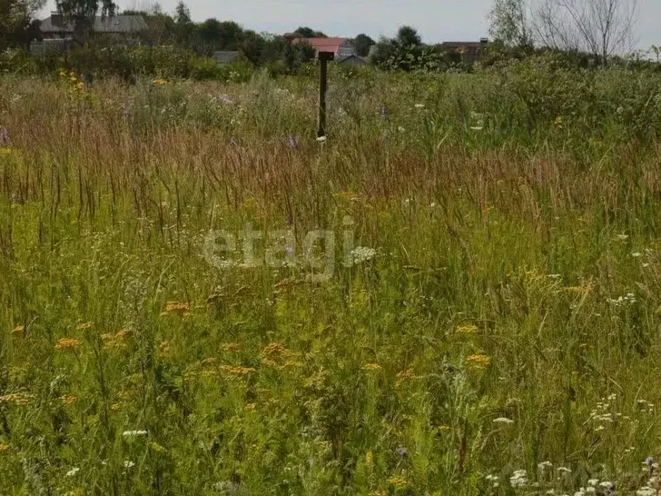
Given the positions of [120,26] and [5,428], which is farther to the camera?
[120,26]

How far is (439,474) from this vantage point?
6.72 ft

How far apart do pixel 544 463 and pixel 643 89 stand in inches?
275

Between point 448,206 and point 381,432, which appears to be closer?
point 381,432

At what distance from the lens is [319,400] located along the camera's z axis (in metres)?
2.17

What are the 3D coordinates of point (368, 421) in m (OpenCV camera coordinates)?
(0.10, 0.48, 2.41)

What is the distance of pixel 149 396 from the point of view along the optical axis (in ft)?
7.86

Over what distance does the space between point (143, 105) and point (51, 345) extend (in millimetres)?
6982

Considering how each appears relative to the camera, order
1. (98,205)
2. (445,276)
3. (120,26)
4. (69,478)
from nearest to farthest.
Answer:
1. (69,478)
2. (445,276)
3. (98,205)
4. (120,26)

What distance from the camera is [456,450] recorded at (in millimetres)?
2310

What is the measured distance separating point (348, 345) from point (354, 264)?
1.08 metres

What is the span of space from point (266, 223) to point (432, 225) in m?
0.87

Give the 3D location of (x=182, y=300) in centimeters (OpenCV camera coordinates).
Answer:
(-61, 22, 354)

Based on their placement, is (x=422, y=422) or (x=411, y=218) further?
(x=411, y=218)

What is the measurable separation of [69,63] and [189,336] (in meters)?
21.2

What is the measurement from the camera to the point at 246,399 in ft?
9.00

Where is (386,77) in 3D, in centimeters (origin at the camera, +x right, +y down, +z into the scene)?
(79, -242, 1238)

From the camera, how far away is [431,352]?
3.08 meters

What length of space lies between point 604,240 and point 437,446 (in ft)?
8.59

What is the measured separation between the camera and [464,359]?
8.43ft

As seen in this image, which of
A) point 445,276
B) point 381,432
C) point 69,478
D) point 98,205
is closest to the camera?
point 69,478

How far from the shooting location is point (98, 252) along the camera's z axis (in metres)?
3.70

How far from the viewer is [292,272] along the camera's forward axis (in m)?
3.90
